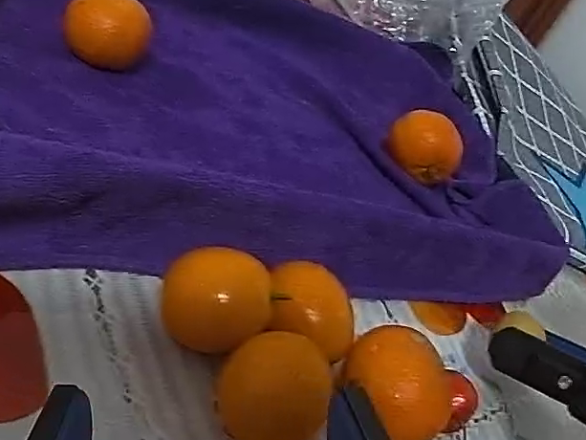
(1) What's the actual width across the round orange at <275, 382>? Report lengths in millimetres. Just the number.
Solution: 34
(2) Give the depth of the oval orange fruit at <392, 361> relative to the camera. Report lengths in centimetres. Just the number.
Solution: 17.1
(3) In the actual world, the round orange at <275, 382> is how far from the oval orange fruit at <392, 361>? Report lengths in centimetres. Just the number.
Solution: 4.3
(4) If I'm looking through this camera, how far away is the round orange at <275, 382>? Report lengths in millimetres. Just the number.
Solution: 151
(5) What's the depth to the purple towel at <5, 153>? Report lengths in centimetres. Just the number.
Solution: 14.5
